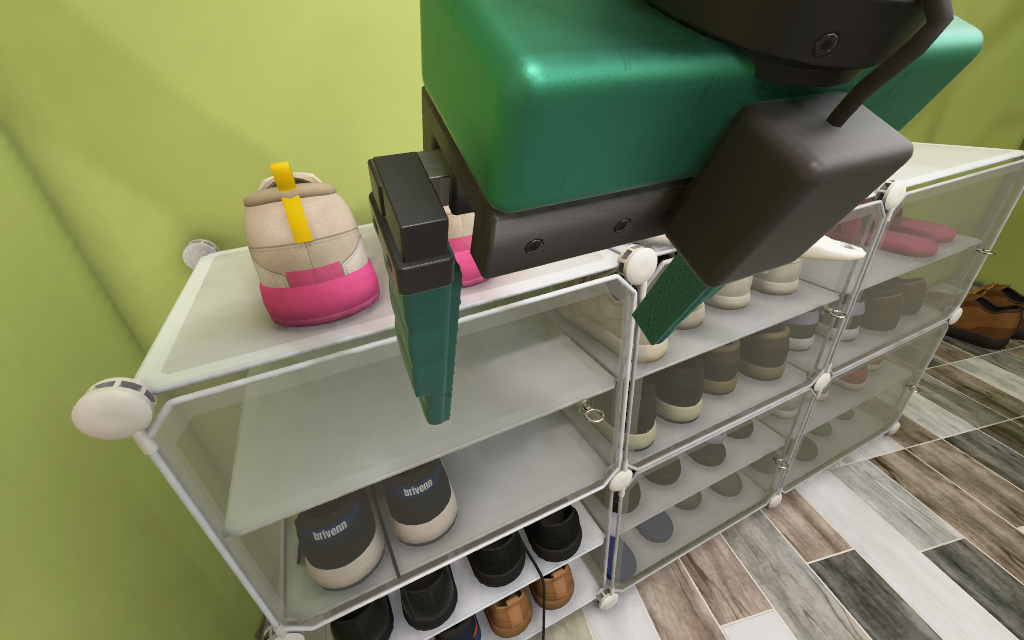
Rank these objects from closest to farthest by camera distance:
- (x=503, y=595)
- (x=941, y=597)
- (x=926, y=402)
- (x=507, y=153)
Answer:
(x=507, y=153) → (x=503, y=595) → (x=941, y=597) → (x=926, y=402)

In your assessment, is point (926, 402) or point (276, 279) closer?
point (276, 279)

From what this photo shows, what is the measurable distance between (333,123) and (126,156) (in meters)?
0.23

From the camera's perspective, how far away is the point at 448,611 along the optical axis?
1.881 ft

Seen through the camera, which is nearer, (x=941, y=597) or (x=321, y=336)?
(x=321, y=336)

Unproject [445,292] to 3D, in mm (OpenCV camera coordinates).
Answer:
(-18, -7, 111)

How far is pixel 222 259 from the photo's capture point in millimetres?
510

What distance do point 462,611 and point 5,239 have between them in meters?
0.68

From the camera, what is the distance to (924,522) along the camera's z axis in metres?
0.84

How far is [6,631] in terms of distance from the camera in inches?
14.02

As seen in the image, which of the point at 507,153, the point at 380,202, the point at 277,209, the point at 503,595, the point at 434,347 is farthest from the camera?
the point at 503,595

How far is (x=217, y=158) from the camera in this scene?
1.707 ft

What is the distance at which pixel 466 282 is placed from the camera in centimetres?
38.6

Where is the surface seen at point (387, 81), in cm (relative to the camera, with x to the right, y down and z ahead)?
(-16.9, -32.4, 56.3)

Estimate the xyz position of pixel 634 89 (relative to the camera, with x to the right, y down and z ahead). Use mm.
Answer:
(20, -37, 66)

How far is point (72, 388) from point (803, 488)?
126.6 centimetres

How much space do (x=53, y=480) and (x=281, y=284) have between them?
0.35 metres

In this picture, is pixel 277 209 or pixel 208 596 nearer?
pixel 277 209

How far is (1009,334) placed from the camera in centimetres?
126.4

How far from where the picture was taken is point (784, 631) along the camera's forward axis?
27.42 inches

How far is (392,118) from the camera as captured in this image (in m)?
0.58

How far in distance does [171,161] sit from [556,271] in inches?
19.25

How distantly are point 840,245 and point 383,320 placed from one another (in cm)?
42.7
